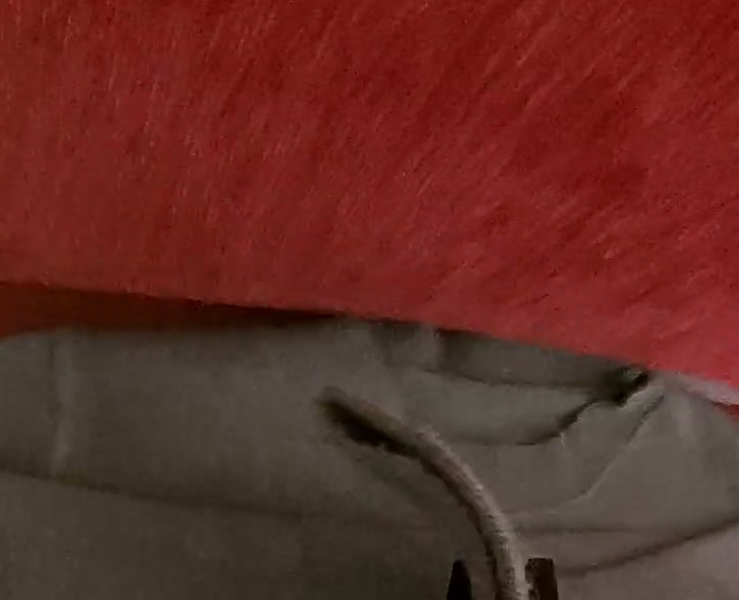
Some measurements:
**I'd like the distance from the camera to the spot at pixel x=575, y=576.
(A) 14.5 inches (B) 6.2 inches (C) 9.5 inches (D) 4.0 inches**
(C)

**I'd like the distance from the camera to the spot at pixel x=644, y=505.
(A) 21.8 inches (B) 11.2 inches**
(B)

**I'd like the distance from the camera to the spot at pixel x=557, y=500.
(A) 10.4 inches (B) 21.6 inches (C) 44.7 inches**
(A)

**I'd like the distance from the camera to the spot at pixel x=65, y=305.
(A) 17.8 inches (B) 8.9 inches**
(B)

**I'd like the distance from the camera to the spot at pixel x=2, y=297.
(A) 13.4 inches (B) 8.5 inches**
(B)

**I'd like the distance from the camera to the spot at pixel x=48, y=445.
(A) 7.9 inches (B) 36.8 inches (C) 79.6 inches (D) 17.0 inches**
(A)

**From this vantage point, how far off is the spot at pixel x=555, y=504?
(A) 21.0 inches (B) 5.1 inches (C) 10.4 inches**
(C)

**Could you tell me how far apart the spot at pixel x=65, y=305 and the spot at pixel x=575, y=576 really are?
(A) 5.8 inches (B) 9.3 inches (C) 2.3 inches (D) 3.7 inches**
(B)

